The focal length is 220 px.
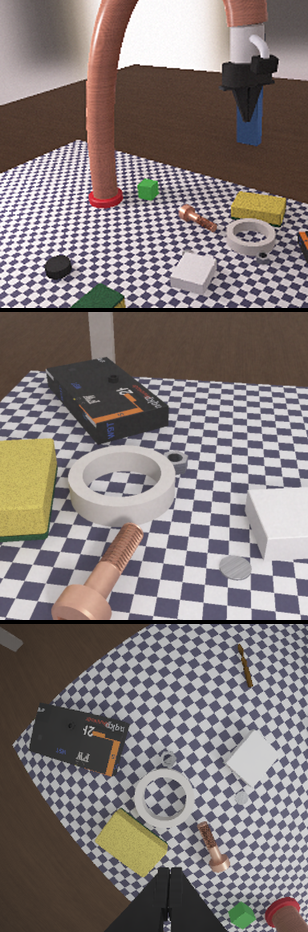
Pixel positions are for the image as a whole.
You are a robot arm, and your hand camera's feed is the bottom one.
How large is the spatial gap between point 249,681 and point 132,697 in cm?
21.3

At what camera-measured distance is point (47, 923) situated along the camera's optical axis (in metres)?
1.54

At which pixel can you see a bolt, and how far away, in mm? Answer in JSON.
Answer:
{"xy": [218, 860], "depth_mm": 369}

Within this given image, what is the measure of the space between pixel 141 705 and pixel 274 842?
370mm

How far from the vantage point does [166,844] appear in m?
0.39

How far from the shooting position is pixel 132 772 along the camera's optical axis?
0.40 meters

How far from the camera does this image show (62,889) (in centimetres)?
144.6

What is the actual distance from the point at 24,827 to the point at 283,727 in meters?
1.67

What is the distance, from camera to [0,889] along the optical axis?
1.56 meters

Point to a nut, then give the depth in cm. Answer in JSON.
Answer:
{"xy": [162, 758], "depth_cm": 37.3}

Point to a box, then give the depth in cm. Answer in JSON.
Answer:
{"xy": [251, 758], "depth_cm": 34.3}

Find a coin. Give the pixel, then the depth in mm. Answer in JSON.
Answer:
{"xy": [241, 797], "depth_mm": 376}

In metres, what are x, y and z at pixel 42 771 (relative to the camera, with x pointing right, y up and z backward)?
(-0.233, 0.014, -0.419)

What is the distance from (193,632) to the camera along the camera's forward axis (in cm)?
35.0

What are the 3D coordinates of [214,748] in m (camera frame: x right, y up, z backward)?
(0.105, 0.053, -0.373)

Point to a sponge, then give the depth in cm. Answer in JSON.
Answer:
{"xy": [132, 842], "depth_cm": 37.3}

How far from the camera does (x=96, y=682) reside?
1.258ft

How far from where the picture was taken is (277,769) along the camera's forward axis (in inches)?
14.29
